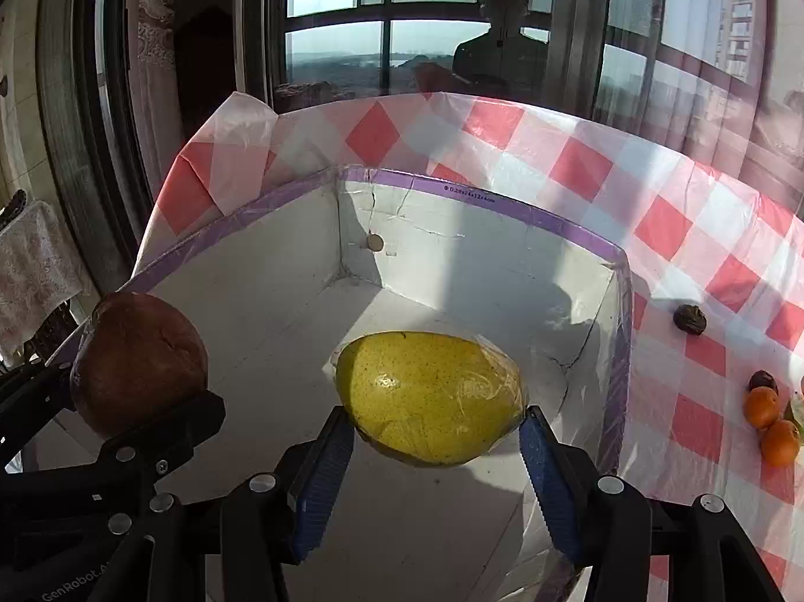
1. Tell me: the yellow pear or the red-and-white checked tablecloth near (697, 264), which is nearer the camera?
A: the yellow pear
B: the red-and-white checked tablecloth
A
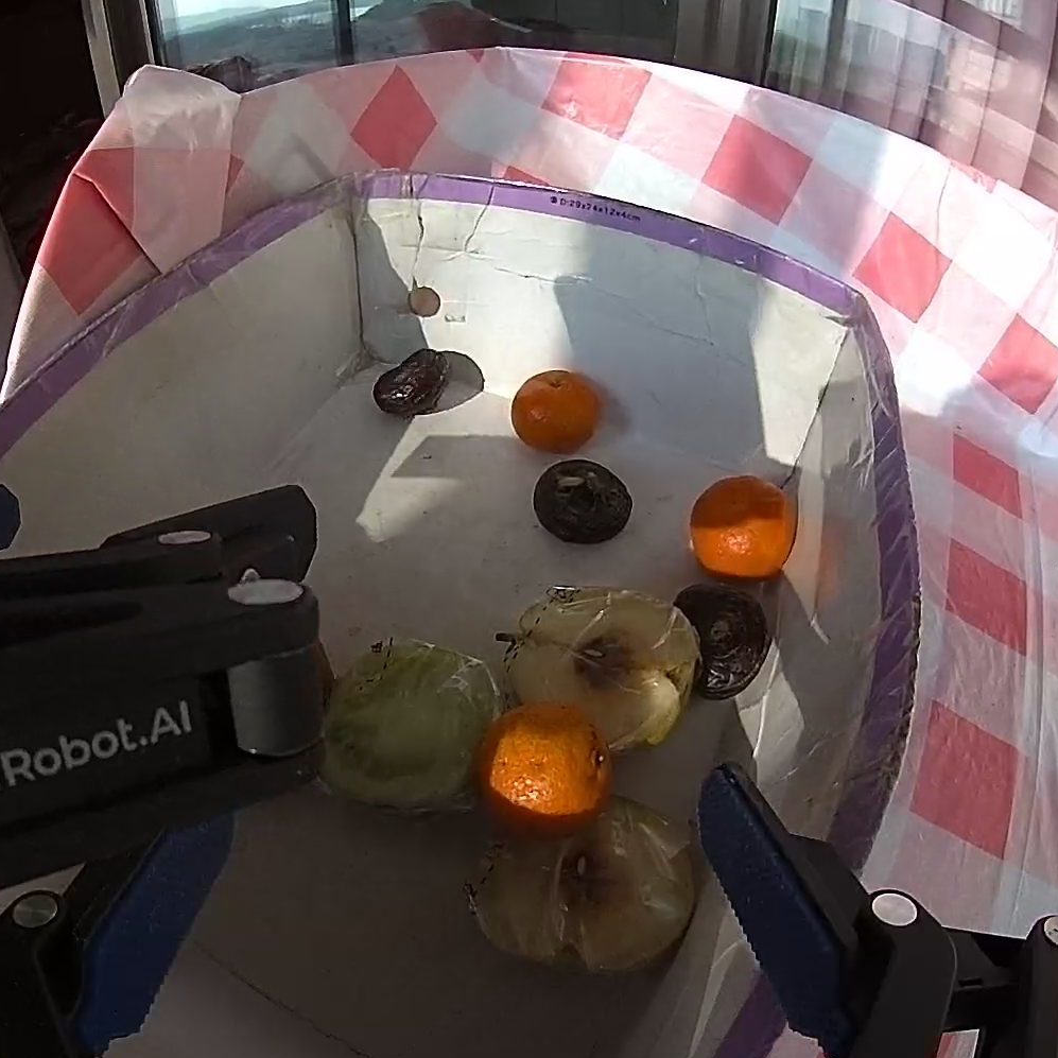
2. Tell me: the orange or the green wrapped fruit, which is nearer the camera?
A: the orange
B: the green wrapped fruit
A
